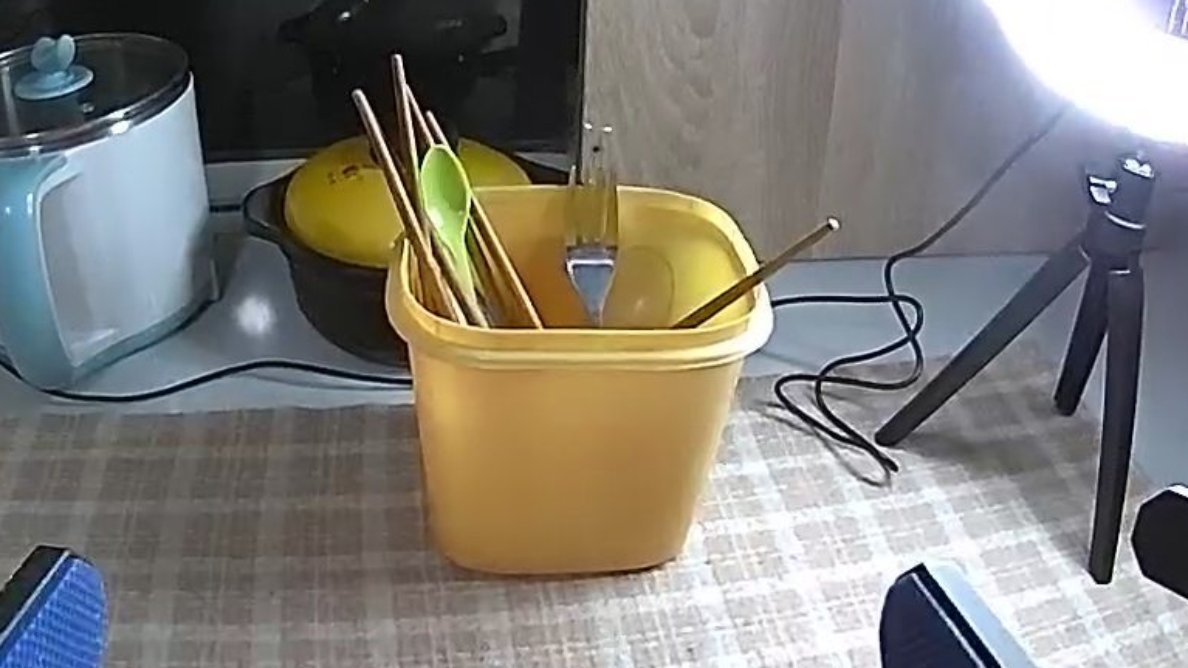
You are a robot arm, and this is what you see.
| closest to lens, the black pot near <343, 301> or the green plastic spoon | green plastic spoon |
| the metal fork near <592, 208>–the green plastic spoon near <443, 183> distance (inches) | 3 |
